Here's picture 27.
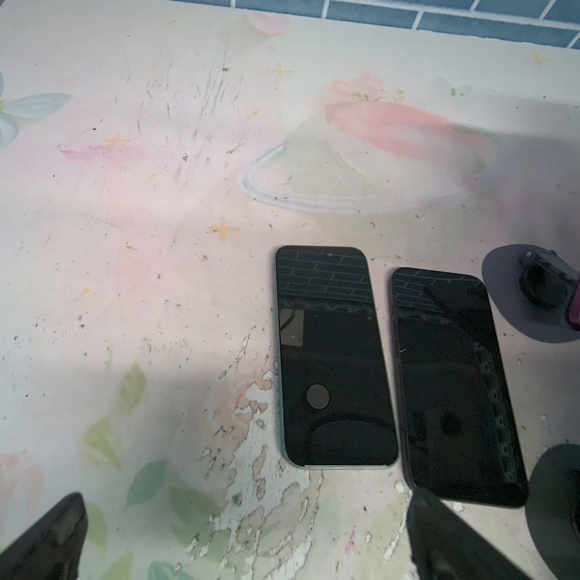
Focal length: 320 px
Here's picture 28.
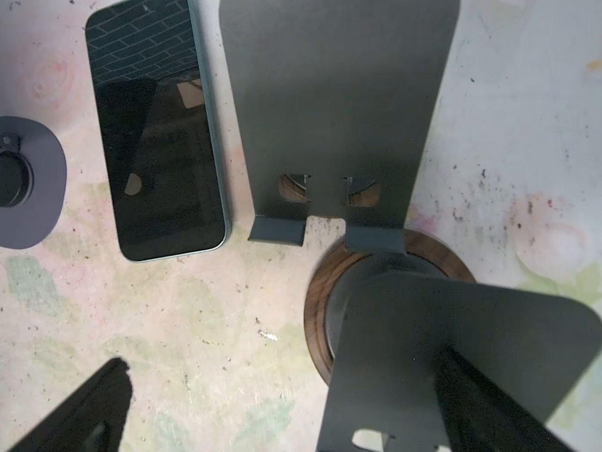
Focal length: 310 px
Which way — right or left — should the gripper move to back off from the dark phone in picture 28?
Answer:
Right.
